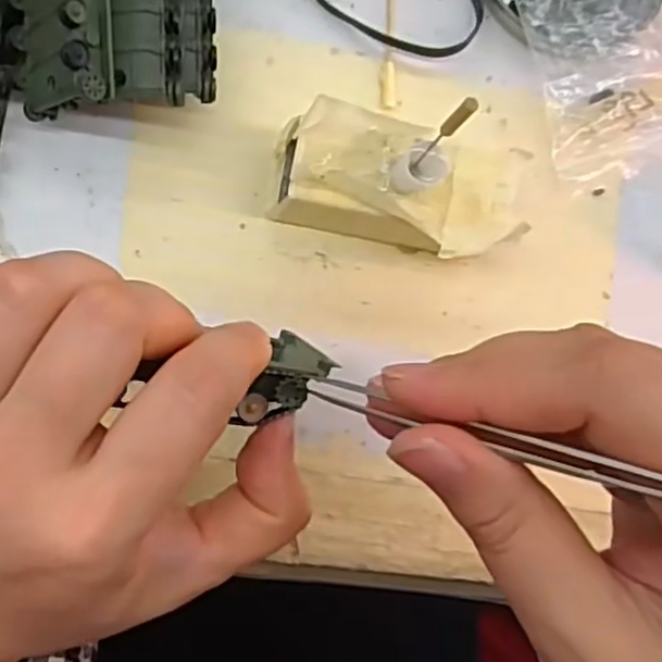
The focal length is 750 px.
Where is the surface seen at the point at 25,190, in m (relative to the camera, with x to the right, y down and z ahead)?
(-0.112, -0.051, 0.255)

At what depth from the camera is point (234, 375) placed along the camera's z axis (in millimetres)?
163

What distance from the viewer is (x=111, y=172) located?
265 mm

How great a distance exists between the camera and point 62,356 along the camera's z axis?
14.6 cm

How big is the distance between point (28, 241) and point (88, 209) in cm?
2.5

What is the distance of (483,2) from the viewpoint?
0.311m

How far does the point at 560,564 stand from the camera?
0.525 ft

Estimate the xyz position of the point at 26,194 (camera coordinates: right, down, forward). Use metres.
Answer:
(-0.111, -0.050, 0.255)

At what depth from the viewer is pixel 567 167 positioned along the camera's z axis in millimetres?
314

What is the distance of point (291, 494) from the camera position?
196 mm

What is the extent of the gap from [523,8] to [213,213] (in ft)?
0.492

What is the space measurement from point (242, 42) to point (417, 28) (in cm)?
7.1

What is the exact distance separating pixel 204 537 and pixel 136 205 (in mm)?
131

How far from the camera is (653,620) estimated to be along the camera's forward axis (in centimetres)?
15.9

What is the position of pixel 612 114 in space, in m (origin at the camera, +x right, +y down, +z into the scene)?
(0.107, -0.086, 0.318)

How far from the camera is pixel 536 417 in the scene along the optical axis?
15.3 cm
